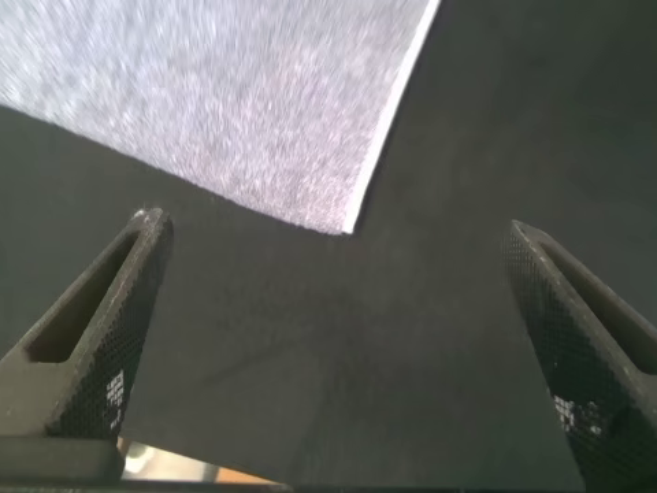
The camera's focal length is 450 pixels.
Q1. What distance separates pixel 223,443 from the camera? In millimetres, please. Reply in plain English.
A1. About 299 millimetres.

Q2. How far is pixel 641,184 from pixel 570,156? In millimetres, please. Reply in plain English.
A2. Close to 49 millimetres.

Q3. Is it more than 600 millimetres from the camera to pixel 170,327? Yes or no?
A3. No

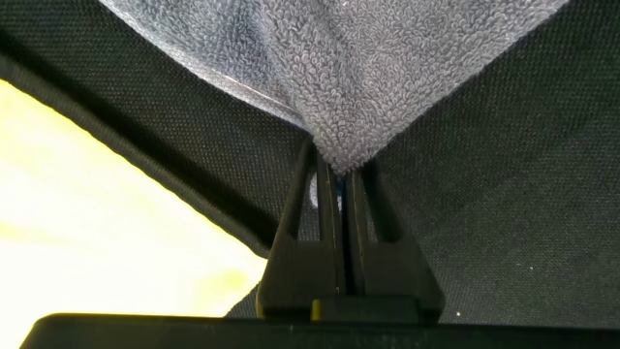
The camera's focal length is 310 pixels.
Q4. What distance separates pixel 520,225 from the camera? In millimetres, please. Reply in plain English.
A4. About 141 millimetres.

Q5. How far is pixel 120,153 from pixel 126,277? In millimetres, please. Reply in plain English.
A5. Close to 73 millimetres.

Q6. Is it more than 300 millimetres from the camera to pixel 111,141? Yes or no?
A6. No

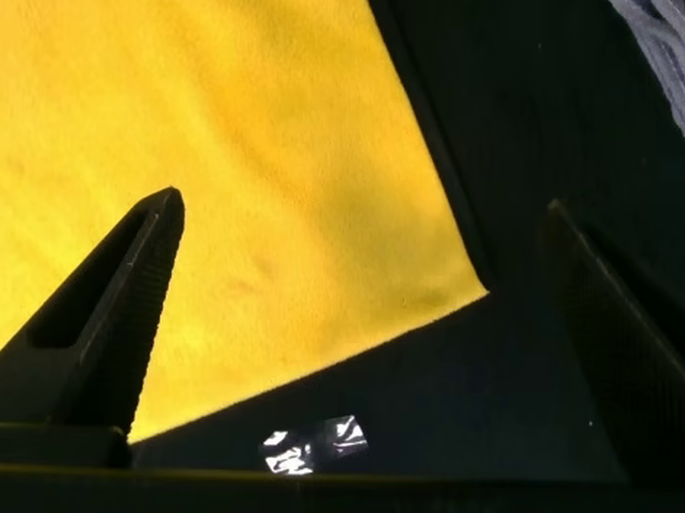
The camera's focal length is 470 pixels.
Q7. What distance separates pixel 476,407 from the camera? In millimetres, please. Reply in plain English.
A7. About 266 millimetres.

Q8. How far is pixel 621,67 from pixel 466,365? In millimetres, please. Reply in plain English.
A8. Close to 162 millimetres.

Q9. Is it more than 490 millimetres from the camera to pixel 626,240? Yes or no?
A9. No

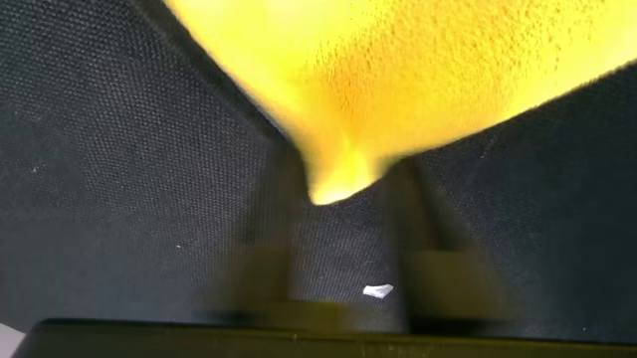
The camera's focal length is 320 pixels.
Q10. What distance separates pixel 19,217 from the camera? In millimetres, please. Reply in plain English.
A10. About 168 millimetres.

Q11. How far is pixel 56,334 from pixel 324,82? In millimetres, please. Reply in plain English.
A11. Close to 97 millimetres.

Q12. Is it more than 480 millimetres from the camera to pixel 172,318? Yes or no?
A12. No

